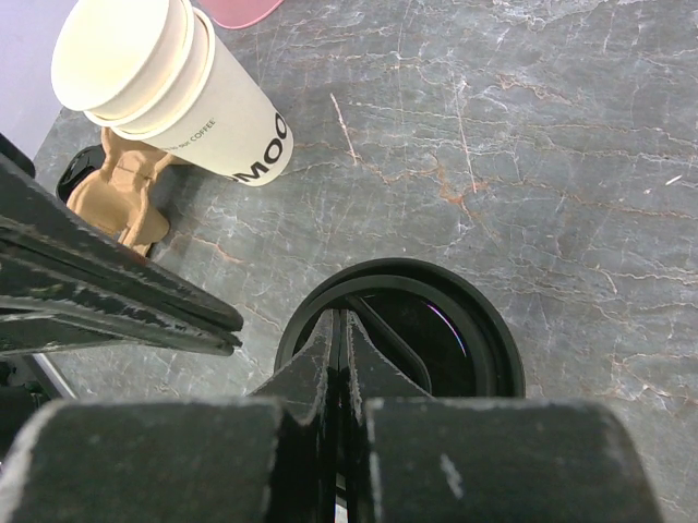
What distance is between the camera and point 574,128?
0.830 feet

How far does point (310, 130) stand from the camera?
1.101ft

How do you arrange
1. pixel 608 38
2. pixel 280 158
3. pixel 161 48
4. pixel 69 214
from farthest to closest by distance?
pixel 280 158
pixel 608 38
pixel 161 48
pixel 69 214

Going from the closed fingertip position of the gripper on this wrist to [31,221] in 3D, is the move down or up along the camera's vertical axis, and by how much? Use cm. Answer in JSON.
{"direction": "up", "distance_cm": 2.9}

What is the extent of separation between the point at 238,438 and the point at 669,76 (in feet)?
1.00

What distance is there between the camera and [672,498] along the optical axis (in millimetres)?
197

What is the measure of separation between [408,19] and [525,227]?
0.19 metres

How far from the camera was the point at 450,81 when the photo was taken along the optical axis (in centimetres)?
29.4

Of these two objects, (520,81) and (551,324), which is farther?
(520,81)

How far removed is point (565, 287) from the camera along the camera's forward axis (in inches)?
9.29

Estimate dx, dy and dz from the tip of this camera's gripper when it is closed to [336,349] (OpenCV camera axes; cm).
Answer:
(-0.1, 0.1, -4.1)

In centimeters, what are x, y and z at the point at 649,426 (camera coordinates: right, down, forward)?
(14.8, 8.0, 20.7)

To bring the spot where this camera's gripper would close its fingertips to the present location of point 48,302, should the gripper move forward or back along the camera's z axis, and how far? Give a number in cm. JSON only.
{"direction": "back", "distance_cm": 6.7}

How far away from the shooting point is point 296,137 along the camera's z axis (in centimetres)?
34.0

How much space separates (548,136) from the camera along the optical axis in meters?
0.26

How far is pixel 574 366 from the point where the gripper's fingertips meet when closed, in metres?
0.15

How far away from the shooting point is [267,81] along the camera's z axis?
1.207 ft

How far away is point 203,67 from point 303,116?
4.63 inches

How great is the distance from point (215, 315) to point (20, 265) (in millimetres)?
41

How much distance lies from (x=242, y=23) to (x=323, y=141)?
16.4 centimetres

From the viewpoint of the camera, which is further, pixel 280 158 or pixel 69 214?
pixel 280 158

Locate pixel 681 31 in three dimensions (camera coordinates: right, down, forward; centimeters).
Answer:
(19.0, -13.2, 24.1)

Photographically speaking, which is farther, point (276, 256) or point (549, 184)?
point (276, 256)

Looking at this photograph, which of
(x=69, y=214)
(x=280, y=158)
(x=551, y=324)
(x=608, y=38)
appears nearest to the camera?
(x=69, y=214)

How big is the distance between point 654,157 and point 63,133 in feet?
1.86

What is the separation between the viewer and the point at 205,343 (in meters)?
0.10

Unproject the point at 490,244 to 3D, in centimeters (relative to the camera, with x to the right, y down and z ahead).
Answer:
(8.7, -1.1, 25.8)
